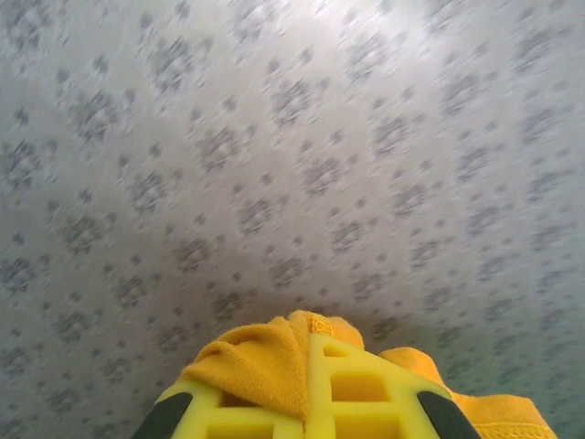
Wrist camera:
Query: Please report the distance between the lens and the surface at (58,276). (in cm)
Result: 39.6 cm.
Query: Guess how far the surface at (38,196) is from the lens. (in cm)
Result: 35.5 cm.
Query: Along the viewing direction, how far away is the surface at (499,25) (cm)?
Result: 36.4 cm.
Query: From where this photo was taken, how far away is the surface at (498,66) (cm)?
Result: 38.2 cm.
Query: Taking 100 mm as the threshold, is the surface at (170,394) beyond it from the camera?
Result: No.
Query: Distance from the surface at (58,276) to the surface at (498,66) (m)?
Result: 0.536 m.
